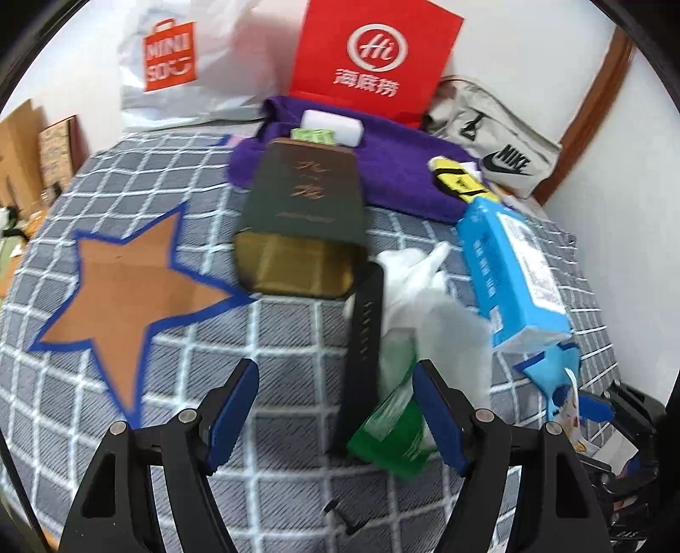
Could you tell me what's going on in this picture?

A black gripper with blue pads reaches over a grey and white checked cloth holding a dark tin, a light blue box, a crumpled white and green plastic item and a star shape, with several shopping bags behind.

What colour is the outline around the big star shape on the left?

The big star's outline is blue.

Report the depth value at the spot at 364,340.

~15.7 centimetres

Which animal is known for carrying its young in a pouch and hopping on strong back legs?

The kangaroo is known for that.

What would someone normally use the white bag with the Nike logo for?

It is normally used for carrying personal belongings.

